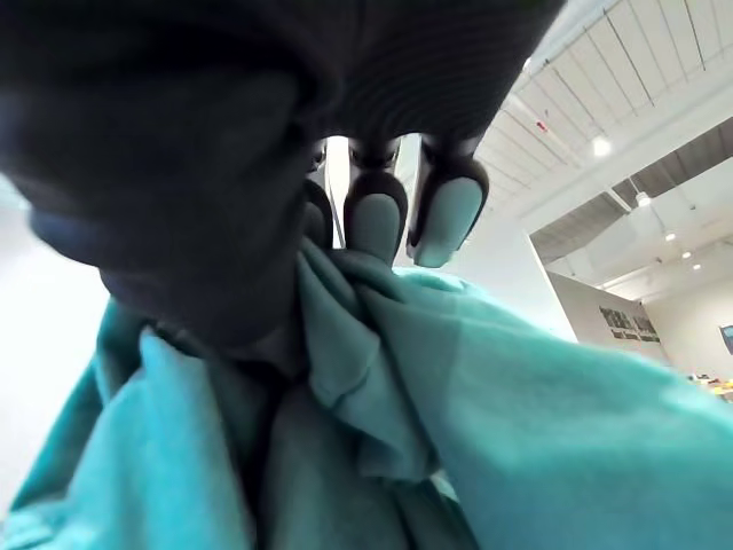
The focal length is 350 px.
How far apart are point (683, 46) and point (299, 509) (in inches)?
104.70

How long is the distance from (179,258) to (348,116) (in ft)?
0.135

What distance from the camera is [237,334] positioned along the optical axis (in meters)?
0.071

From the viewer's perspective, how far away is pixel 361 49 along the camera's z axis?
58 mm

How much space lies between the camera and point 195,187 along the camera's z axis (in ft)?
0.162

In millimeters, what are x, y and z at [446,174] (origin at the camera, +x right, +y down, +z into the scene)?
(24, -30, 92)

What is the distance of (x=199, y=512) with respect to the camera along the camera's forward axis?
0.060 meters

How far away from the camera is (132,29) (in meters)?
0.041

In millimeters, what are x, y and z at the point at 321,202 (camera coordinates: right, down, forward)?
(-9, -23, 91)

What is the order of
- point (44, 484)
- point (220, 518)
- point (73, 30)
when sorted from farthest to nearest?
point (44, 484) → point (220, 518) → point (73, 30)

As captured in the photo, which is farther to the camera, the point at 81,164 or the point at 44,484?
the point at 44,484

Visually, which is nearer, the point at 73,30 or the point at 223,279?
the point at 73,30

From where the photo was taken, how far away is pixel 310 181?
0.086 meters

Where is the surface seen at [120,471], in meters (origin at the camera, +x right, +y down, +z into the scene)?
(-0.048, 0.037, 0.070)

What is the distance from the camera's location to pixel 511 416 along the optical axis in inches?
2.66

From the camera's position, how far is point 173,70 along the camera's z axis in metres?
0.045

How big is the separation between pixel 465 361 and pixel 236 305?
47mm

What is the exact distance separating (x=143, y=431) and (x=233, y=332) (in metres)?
0.025

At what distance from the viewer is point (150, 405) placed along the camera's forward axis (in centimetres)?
6.7

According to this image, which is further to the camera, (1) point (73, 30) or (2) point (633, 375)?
(2) point (633, 375)

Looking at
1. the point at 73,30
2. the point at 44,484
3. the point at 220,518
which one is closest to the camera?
the point at 73,30

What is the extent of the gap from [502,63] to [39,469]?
0.441ft

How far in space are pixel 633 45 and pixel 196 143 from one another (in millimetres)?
2458
